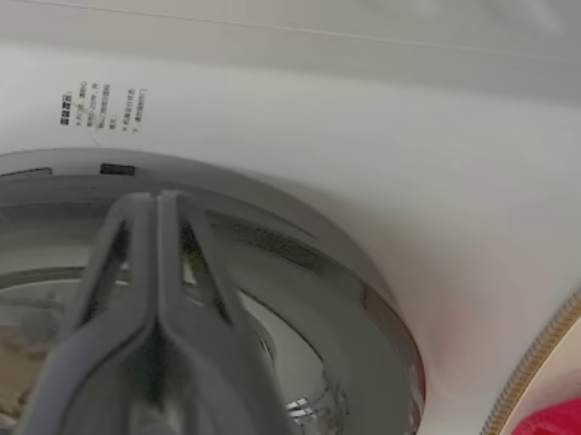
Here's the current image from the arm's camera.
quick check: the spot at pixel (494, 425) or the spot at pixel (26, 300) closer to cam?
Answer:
spot at pixel (26, 300)
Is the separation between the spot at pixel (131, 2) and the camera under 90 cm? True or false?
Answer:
True
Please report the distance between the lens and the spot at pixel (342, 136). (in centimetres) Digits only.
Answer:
44.8
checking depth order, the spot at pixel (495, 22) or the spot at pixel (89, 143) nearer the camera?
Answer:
spot at pixel (89, 143)
